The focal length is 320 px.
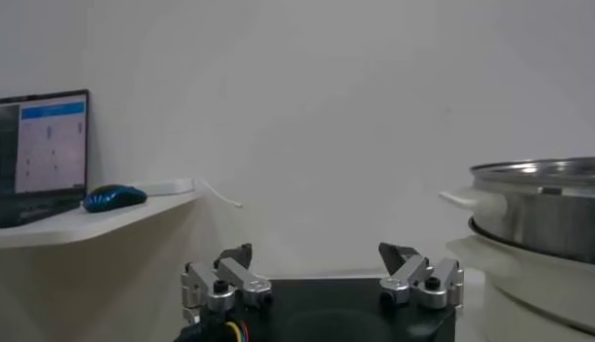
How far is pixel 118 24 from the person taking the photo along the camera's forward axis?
694mm

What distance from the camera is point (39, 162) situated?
68.2 centimetres

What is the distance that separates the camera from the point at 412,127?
64.9cm

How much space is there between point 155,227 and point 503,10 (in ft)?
2.788

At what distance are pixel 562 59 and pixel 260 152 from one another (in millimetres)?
622

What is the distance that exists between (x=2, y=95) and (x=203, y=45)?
488 millimetres

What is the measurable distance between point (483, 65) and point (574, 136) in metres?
0.226

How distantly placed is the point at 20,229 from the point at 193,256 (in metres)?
0.357

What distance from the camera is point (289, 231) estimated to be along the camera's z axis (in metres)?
0.691

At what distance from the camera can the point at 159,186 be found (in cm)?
61.6

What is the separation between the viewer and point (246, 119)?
2.232ft

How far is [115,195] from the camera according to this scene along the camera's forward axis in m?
0.493

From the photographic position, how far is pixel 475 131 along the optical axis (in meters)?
0.638

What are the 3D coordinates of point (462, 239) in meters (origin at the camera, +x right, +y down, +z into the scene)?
(0.195, 0.081, 0.372)

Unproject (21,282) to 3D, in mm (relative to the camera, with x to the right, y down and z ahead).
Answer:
(-659, 265, 757)

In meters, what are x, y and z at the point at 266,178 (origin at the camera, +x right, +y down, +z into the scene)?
(-0.066, 0.016, 0.686)

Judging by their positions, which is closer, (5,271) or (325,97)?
(325,97)

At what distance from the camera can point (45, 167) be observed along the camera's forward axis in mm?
680

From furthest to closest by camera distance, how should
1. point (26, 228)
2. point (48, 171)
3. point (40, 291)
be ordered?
point (40, 291), point (48, 171), point (26, 228)

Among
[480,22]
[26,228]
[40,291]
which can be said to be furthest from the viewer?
[40,291]

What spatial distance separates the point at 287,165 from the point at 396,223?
10.24 inches

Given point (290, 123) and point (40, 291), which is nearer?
point (290, 123)
